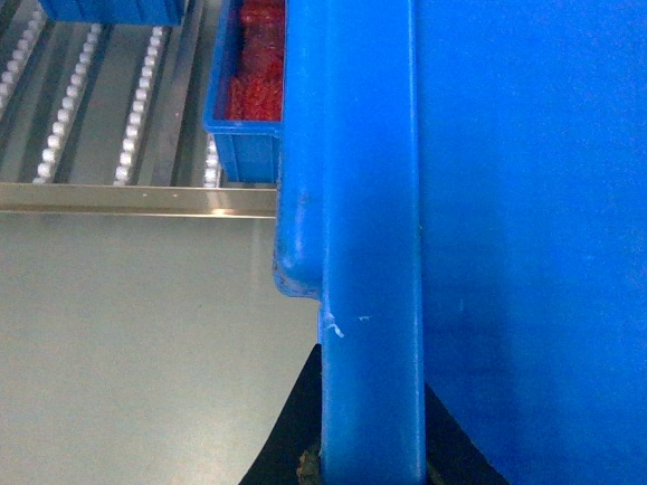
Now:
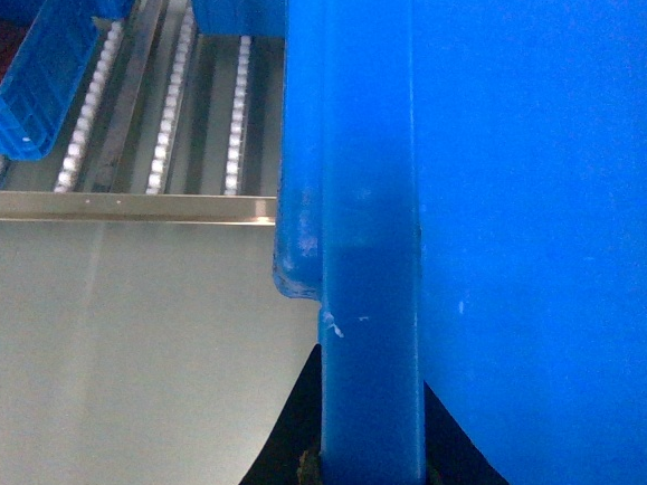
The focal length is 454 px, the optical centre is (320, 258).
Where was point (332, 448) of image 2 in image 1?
on the gripper
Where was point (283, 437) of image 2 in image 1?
on the gripper
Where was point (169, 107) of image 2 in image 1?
[125, 134]
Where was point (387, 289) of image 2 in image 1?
moved
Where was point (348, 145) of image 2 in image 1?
moved
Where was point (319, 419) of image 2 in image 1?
on the gripper
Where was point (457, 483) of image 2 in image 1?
on the gripper
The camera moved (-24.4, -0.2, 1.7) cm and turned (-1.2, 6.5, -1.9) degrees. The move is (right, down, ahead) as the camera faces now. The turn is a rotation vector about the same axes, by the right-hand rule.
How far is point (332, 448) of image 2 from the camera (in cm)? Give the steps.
Same point in image 1: it moves with the camera, so can't triangulate
Depth ≈ 6.8 cm
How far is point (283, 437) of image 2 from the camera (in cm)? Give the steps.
Same point in image 1: it moves with the camera, so can't triangulate
Depth ≈ 6.8 cm
